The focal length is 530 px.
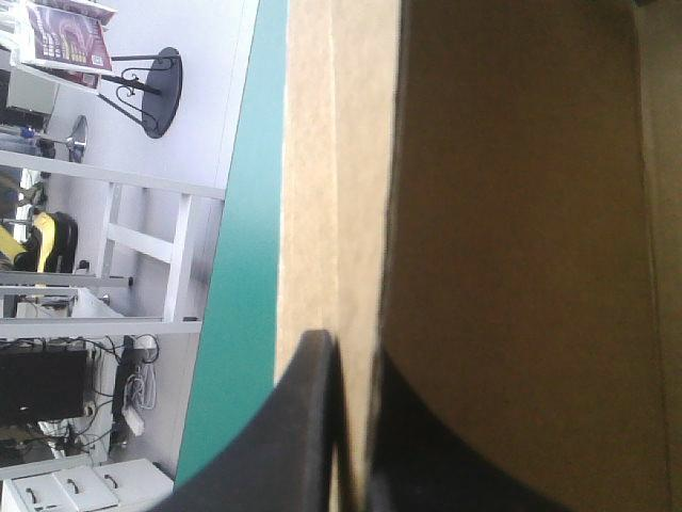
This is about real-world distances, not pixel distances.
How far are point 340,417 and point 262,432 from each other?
19 millimetres

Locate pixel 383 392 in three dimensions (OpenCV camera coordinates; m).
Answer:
(0.008, 0.027, 0.088)

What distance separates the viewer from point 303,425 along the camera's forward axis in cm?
7.9

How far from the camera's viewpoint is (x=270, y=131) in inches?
16.95

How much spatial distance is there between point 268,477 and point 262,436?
0.01 meters

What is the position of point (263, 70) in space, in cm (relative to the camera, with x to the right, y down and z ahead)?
(-6.1, -13.3, 44.2)

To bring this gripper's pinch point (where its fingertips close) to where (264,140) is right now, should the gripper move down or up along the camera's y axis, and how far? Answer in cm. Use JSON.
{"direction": "up", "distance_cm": 10.6}

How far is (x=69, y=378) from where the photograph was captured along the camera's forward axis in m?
2.50

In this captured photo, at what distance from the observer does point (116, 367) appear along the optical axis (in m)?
2.41

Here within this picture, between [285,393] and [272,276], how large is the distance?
0.33 meters

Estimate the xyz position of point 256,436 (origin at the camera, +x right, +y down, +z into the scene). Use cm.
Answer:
(-1.2, 3.0, 7.6)

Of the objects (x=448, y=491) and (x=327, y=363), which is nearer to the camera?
(x=448, y=491)

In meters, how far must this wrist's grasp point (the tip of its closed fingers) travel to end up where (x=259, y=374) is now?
0.32

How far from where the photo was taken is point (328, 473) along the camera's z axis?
0.279 ft

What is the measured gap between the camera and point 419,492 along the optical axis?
0.06 meters

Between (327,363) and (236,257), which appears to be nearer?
(327,363)

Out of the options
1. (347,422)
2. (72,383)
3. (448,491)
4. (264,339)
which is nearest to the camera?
(448,491)

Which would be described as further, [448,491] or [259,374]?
[259,374]

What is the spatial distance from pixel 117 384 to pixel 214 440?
222.1 cm

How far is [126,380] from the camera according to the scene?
8.041ft

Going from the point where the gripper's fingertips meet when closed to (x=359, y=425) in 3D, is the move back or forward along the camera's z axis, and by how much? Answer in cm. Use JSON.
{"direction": "back", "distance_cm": 3.6}

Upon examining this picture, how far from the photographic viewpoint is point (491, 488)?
61 millimetres

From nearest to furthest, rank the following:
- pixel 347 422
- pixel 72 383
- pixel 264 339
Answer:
pixel 347 422
pixel 264 339
pixel 72 383

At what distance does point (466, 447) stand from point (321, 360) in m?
0.04

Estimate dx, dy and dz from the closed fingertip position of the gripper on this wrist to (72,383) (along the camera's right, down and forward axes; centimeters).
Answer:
(-124.5, 69.4, 239.1)

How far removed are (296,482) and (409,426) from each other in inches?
0.83

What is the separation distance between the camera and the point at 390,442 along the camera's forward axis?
7.4 centimetres
